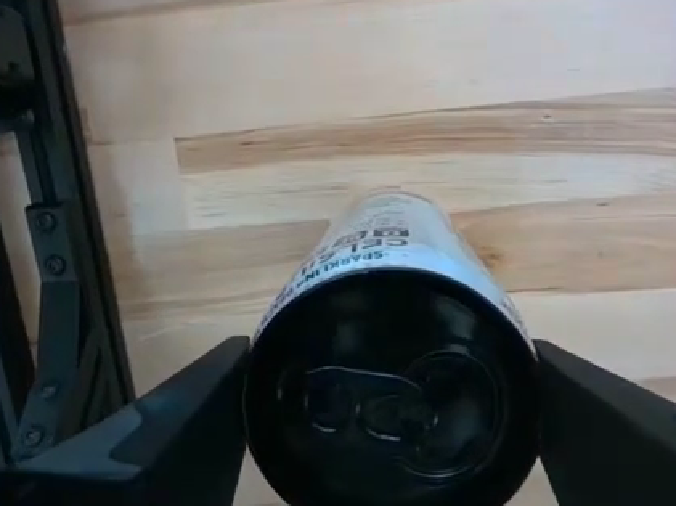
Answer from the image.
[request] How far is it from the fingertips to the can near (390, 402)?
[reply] 1.7cm
